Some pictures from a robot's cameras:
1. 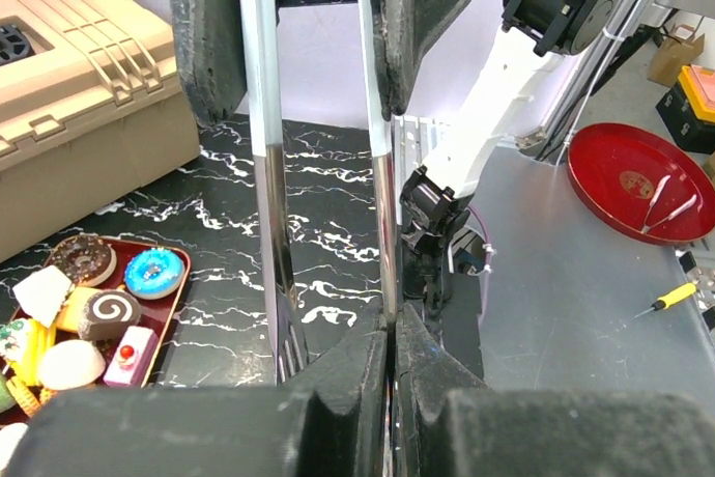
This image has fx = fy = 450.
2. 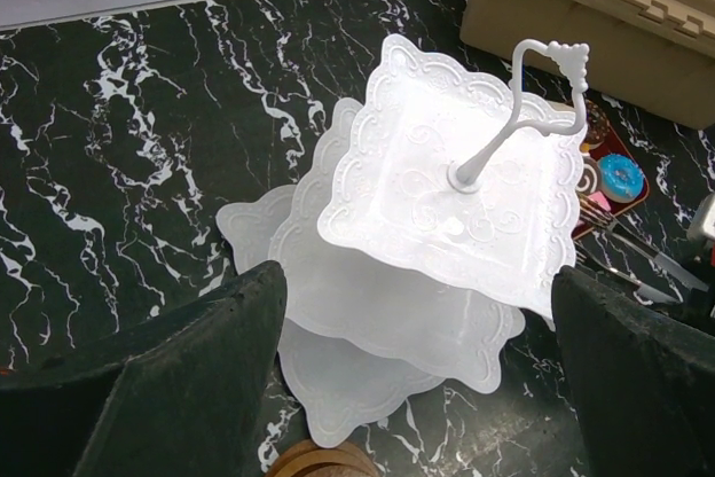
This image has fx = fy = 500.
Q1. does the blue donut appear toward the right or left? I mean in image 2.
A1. Right.

